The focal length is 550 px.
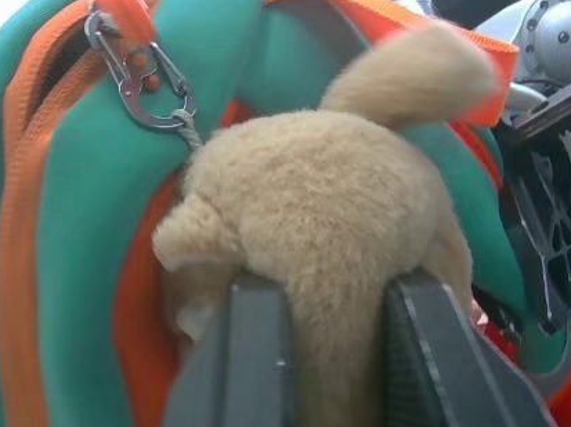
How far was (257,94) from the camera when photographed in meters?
0.127

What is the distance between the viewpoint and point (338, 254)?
7.9 centimetres

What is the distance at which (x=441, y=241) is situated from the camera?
94 millimetres

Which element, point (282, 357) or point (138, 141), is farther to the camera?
point (138, 141)

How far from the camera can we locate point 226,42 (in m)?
0.122

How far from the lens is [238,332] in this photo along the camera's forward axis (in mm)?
66

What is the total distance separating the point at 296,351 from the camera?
76 millimetres

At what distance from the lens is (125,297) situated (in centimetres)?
9.9

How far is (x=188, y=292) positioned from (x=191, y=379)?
0.031 metres

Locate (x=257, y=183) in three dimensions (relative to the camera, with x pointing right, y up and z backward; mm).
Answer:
(-4, 5, -84)

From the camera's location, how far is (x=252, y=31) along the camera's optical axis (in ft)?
0.416

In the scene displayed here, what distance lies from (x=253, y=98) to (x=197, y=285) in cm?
5.2

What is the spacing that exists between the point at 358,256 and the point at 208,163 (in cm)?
3.1

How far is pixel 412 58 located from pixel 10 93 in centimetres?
8.1

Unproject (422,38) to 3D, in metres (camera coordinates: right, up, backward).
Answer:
(0.026, 0.033, -0.105)

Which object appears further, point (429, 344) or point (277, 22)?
point (277, 22)

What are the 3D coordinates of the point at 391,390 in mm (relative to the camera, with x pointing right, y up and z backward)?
(15, -25, -76)

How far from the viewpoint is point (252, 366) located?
0.208 feet

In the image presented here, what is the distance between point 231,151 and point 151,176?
20 mm

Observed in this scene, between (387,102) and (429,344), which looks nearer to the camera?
(429,344)

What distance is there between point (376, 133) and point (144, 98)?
0.156 ft
